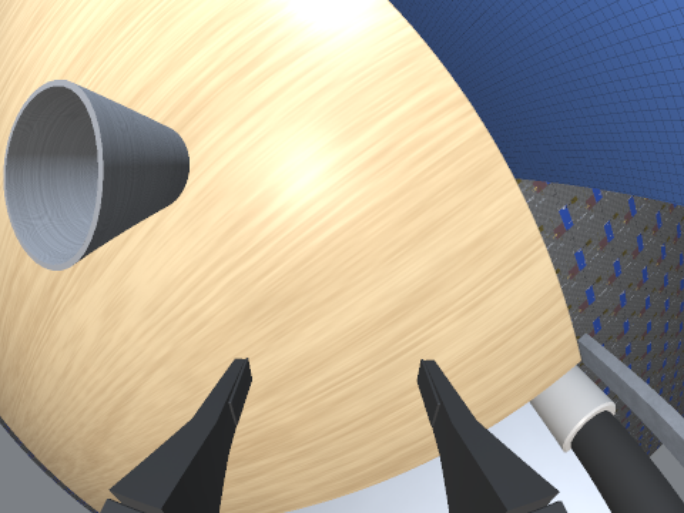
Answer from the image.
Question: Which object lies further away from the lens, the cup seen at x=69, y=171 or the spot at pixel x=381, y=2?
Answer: The spot at pixel x=381, y=2

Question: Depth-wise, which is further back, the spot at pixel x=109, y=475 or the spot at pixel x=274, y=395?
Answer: The spot at pixel x=109, y=475

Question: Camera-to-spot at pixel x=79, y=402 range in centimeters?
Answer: 25.5cm

